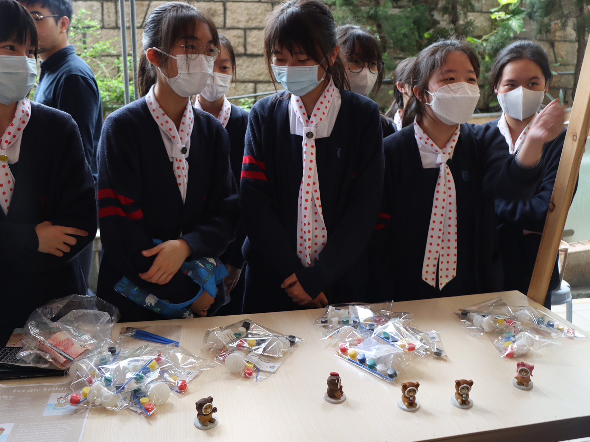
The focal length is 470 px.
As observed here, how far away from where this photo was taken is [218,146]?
5.24 ft

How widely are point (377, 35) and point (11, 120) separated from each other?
3.86 metres

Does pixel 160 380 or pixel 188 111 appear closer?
pixel 160 380

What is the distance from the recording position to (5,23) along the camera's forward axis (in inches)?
52.6

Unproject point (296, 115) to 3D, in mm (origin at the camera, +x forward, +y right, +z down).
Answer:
(1619, 5, -366)

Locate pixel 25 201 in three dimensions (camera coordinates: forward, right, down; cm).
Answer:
(139, -82, -6)

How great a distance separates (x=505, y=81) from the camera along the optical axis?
1913 mm

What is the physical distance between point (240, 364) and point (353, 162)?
817 millimetres

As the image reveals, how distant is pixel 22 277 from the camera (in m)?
1.43

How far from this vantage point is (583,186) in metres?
3.71

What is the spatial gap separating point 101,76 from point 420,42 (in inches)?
124

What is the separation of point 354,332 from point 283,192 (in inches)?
22.3

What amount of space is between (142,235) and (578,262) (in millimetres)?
3777

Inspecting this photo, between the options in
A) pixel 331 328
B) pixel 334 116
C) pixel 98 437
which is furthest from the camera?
pixel 334 116

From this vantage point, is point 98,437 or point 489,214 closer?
point 98,437

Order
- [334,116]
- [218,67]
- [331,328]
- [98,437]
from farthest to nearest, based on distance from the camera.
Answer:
[218,67] > [334,116] > [331,328] > [98,437]

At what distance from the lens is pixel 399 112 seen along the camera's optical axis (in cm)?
241

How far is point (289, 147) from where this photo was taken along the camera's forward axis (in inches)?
63.6

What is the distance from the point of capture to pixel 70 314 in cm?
126

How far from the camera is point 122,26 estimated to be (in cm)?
275

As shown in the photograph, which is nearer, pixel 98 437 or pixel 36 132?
pixel 98 437

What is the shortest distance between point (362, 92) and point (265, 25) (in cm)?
70

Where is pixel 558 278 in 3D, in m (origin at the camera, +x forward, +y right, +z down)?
(1.96, 1.09, 0.24)
